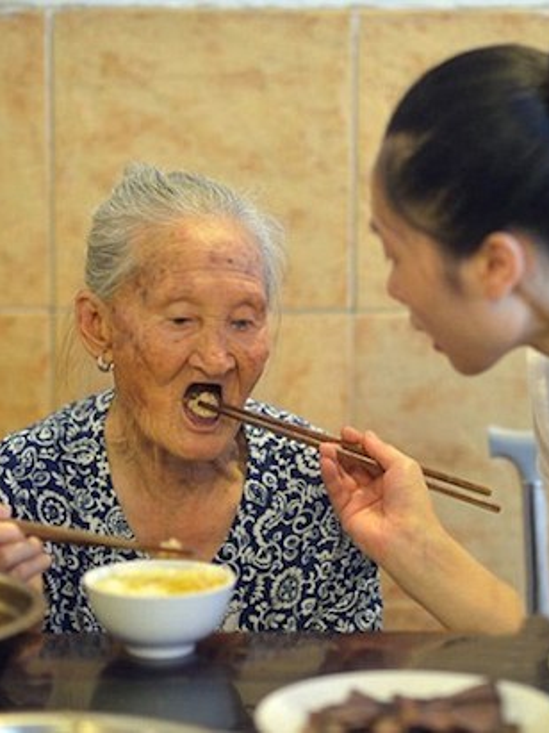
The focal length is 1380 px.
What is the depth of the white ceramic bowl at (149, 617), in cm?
153.8
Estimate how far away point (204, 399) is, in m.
2.025
